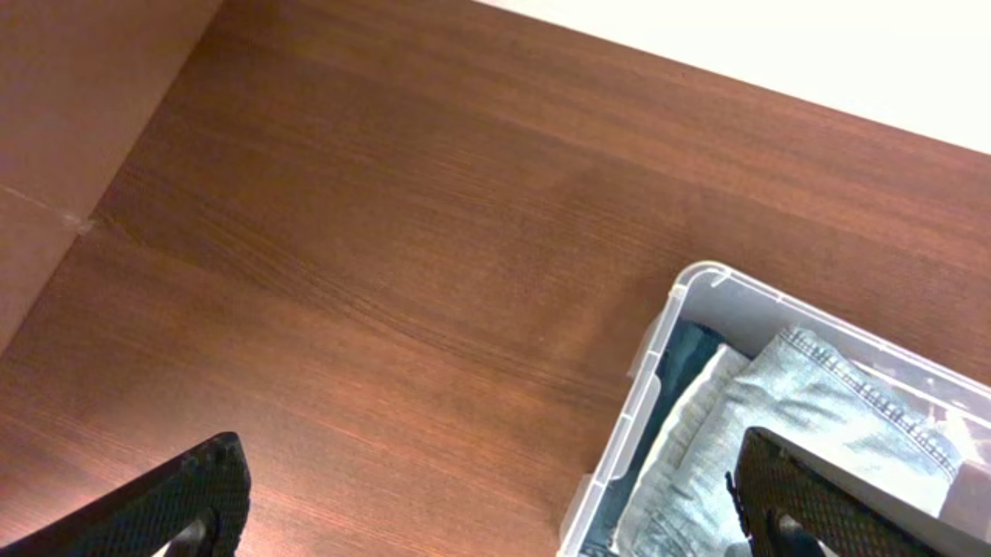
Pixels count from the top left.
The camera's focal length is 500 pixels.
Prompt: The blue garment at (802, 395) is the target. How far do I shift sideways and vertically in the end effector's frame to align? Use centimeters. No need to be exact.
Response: right by 23 cm, down by 17 cm

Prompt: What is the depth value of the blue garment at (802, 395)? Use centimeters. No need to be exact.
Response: 38 cm

